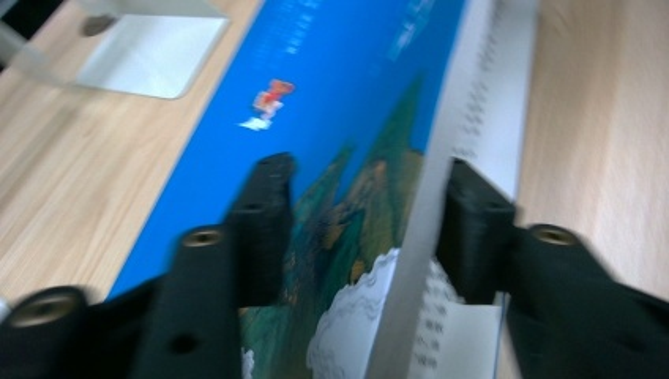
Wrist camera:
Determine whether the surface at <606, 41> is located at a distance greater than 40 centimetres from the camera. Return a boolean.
False
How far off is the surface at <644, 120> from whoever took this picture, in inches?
6.3 inches.
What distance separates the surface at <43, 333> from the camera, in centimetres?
5.1 centimetres.
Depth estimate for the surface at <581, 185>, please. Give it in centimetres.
15.4 centimetres.
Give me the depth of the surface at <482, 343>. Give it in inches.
5.3 inches.
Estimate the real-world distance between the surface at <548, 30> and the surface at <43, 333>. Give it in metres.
0.247 metres.
